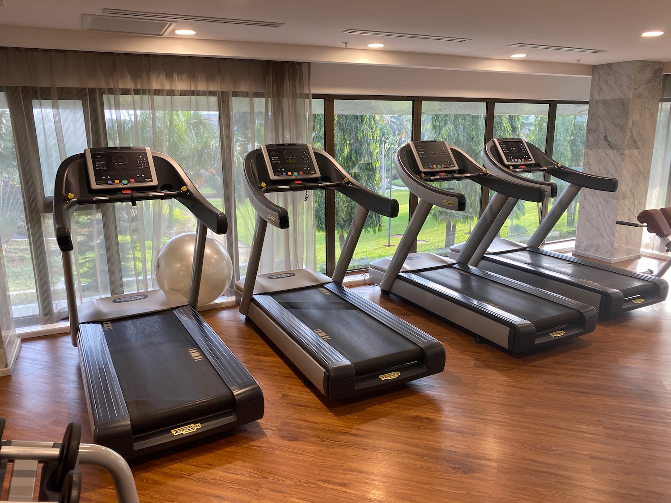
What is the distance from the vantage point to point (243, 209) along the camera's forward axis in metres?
4.76

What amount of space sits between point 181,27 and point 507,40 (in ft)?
8.40

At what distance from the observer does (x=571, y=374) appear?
3404 millimetres

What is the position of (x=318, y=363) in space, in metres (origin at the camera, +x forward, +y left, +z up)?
(3.02, 0.10, -0.68)

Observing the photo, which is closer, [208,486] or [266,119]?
[208,486]

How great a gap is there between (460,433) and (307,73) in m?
3.42

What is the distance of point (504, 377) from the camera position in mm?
3373

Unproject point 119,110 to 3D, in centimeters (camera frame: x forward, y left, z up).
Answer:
(408, 177, 115)

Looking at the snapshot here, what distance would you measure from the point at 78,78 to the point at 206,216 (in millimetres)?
1694

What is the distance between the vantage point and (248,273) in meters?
4.11

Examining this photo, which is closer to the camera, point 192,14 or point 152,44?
point 192,14

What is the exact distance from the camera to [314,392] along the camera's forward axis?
3207 mm

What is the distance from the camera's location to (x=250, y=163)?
3980 millimetres

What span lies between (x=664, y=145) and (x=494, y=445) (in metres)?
5.42

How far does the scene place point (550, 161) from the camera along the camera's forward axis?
5.16 metres

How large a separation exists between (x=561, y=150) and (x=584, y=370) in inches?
171

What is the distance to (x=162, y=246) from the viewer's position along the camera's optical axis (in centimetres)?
443

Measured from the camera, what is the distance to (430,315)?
14.5 ft

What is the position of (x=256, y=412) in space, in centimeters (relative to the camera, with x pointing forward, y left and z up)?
(272, 43, -88)

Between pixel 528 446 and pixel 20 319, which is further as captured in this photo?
pixel 20 319

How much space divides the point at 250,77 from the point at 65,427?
316 centimetres

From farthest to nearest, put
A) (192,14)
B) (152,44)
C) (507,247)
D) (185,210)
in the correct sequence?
(507,247) → (185,210) → (152,44) → (192,14)

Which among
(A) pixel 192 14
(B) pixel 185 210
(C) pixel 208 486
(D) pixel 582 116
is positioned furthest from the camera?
(D) pixel 582 116
